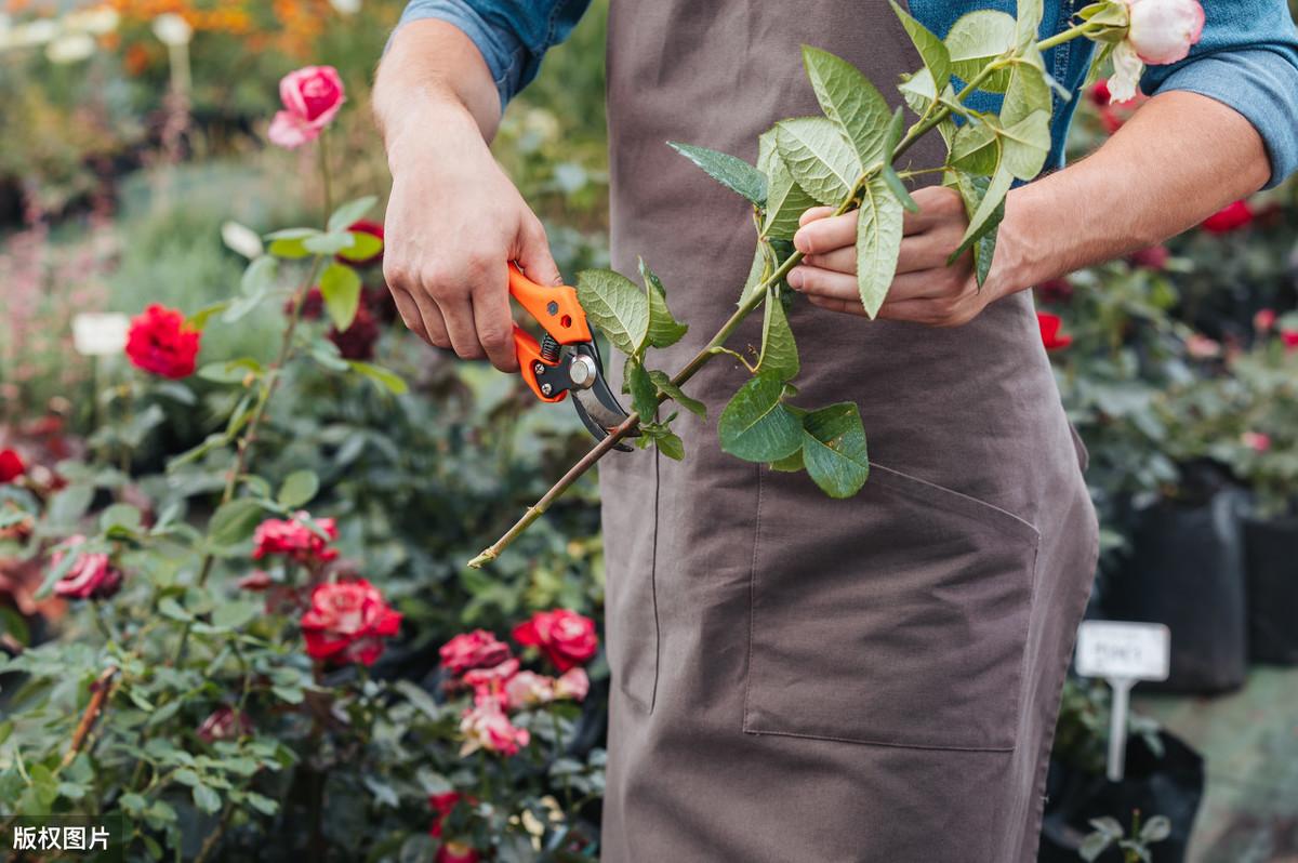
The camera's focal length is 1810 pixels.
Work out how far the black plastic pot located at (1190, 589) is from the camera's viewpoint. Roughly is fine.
Around 2.34 m.
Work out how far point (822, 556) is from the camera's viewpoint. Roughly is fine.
Around 1.11 m.
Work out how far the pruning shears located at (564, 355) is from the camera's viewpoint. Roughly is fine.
Around 1.06 m.
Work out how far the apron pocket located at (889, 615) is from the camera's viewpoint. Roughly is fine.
Around 1.10 m.
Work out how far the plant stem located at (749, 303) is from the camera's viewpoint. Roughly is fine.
Around 0.99 m.
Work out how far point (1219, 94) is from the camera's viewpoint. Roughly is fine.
Around 1.03 m.
